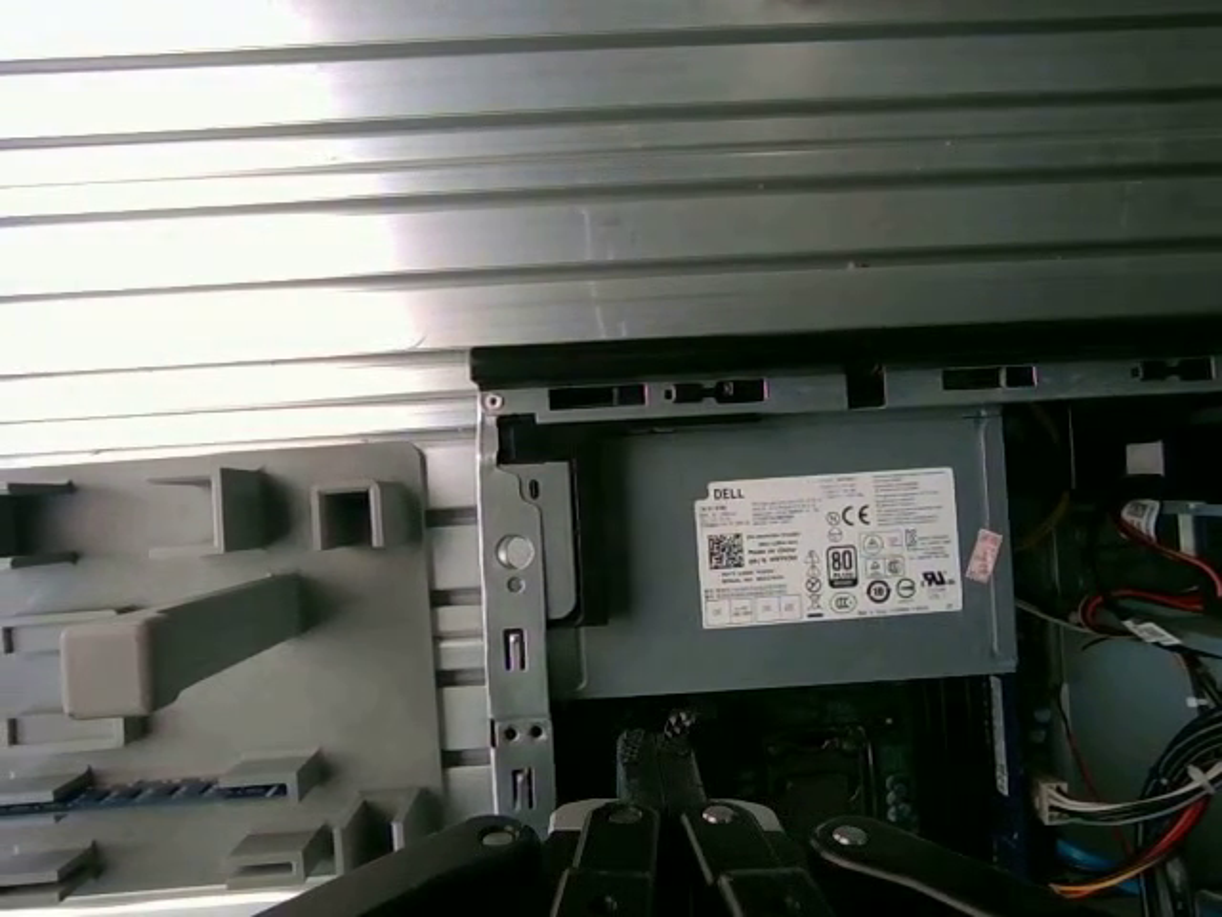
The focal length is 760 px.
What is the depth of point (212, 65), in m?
0.38
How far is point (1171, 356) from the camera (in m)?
0.21
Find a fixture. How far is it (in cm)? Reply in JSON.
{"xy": [384, 633], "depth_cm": 36.8}
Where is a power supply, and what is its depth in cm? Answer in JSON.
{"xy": [802, 612], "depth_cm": 22.0}
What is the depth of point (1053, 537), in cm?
36.8
